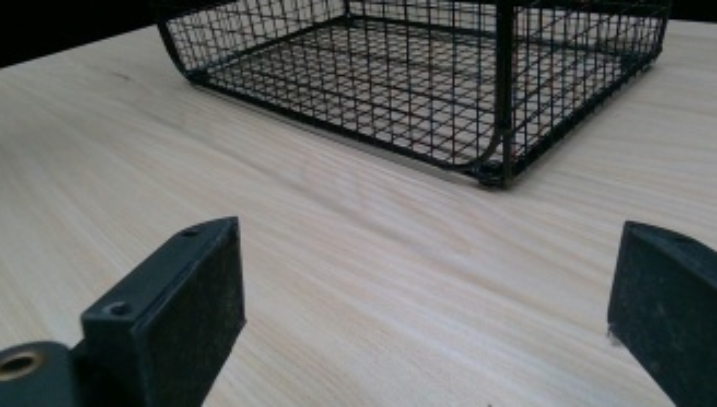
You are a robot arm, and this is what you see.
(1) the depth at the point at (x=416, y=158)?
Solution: Roughly 25.2 cm from the viewpoint.
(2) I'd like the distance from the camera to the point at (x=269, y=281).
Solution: Close to 19.7 cm.
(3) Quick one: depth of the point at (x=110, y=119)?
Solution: It's about 37.4 cm away.
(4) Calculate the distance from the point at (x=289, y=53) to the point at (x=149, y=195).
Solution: Close to 23.4 cm.
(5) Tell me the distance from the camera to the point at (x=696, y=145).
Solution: The depth is 23.8 cm.
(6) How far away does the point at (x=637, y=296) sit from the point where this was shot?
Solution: The camera is 8.3 cm from the point at (x=637, y=296).
